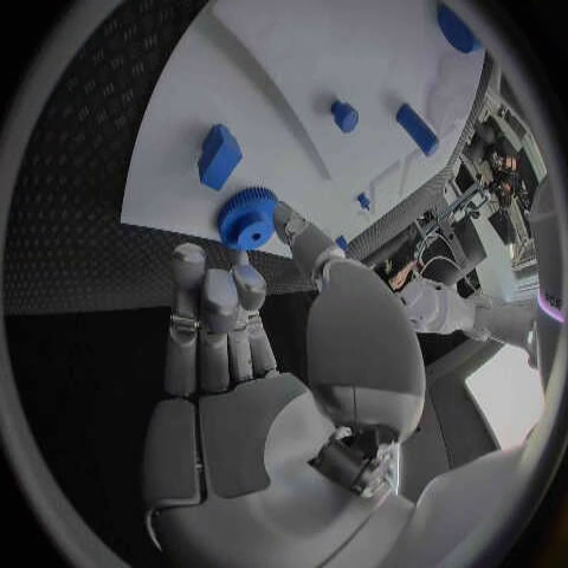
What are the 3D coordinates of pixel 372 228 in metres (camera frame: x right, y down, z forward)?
(0.239, -0.114, 0.362)

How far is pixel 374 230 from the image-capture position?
380 millimetres

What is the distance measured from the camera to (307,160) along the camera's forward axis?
0.12 metres

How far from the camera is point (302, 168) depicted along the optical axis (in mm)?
123

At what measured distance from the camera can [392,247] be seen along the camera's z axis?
1.30 meters

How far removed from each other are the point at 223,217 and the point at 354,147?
0.410ft

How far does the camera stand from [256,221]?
12.0 cm

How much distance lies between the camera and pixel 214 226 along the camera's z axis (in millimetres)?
136

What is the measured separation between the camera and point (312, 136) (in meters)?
0.09

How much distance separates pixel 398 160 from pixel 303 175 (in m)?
0.15

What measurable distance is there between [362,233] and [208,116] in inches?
15.24

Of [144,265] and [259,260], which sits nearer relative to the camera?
[144,265]

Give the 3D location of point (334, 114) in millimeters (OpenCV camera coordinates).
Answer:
(31, -78, 69)

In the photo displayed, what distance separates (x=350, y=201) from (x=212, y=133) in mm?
195

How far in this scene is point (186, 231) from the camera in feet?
0.40

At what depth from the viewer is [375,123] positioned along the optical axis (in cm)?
9.6

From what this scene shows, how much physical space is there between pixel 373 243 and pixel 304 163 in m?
0.50

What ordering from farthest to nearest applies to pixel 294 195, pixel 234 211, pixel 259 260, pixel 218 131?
pixel 259 260 > pixel 294 195 > pixel 234 211 > pixel 218 131

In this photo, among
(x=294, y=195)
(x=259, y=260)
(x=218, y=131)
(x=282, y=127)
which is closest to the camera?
(x=218, y=131)

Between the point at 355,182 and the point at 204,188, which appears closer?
the point at 204,188

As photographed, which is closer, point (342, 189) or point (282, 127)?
point (282, 127)

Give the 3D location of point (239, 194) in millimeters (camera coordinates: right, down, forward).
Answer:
(-31, -56, 116)

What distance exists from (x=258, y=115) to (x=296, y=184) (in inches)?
2.72
